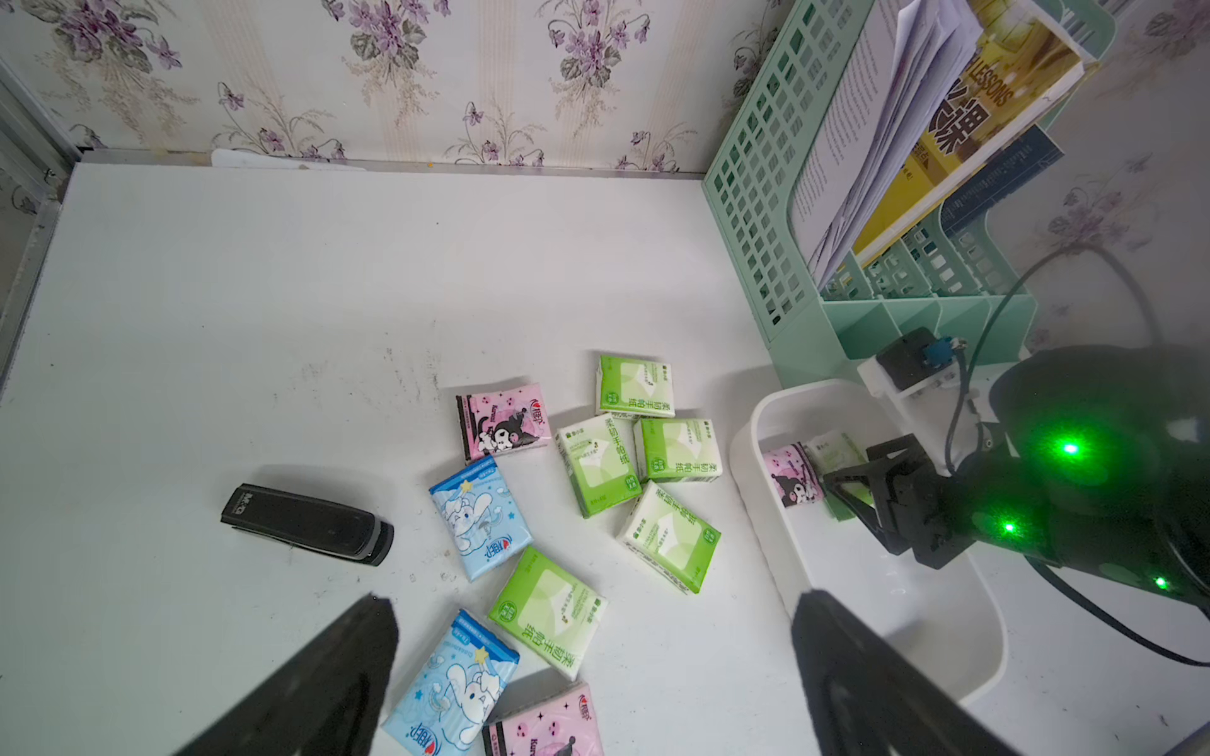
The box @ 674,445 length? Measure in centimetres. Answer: Best guess, 8 cm.
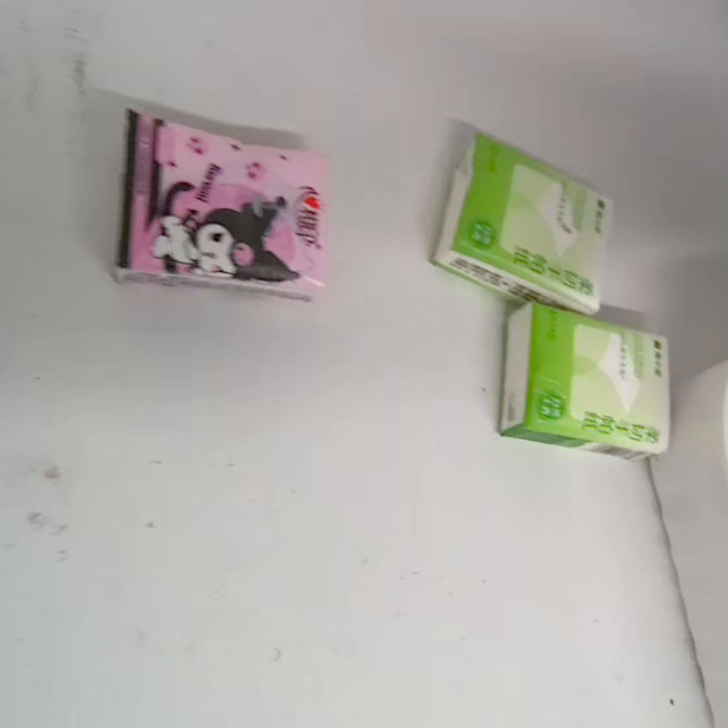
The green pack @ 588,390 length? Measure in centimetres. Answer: Best guess, 8 cm.
